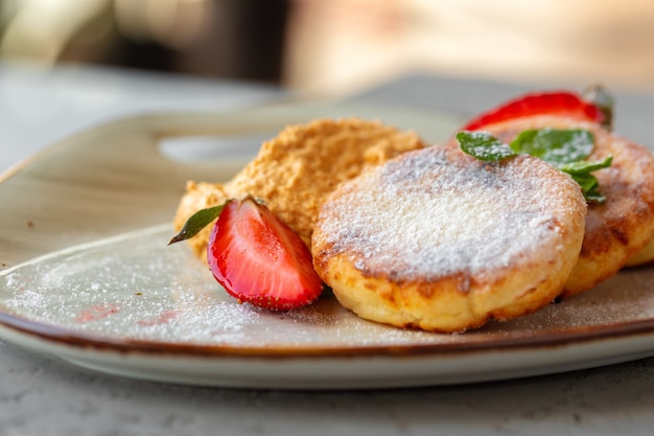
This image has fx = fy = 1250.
Estimate the camera's range to the green mint sprig at <544, 150>. Tell me briefly.
369 mm or so.

What would a ruler say the golden fried pancake at <449, 238> is, lengthwise? Tell me briefly.
Probably 69 mm.

need distance the golden fried pancake at <449, 238> to the green mint sprig at <544, 150>
Tell me briefly.
Best guess: 65 mm.

So how long's the green mint sprig at <544, 150>? Tell me briefly.
45 mm, roughly.

